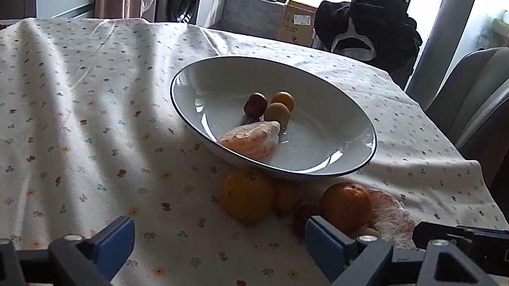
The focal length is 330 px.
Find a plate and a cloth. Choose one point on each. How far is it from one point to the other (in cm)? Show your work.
Plate: pixel (330, 137), depth ≈ 33.6 cm
Cloth: pixel (377, 14), depth ≈ 111.0 cm
Gap in the image plane ≈ 68.7 cm
Depth gap = 111.0 - 33.6 = 77.4 cm
Straight-line distance = sqrt(gap in the image plane^2 + depth gap^2) = sqrt(68.7^2 + 77.4^2) = 103.5 cm
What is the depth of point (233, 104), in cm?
35.5
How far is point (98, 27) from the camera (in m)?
0.500
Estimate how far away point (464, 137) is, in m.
0.825
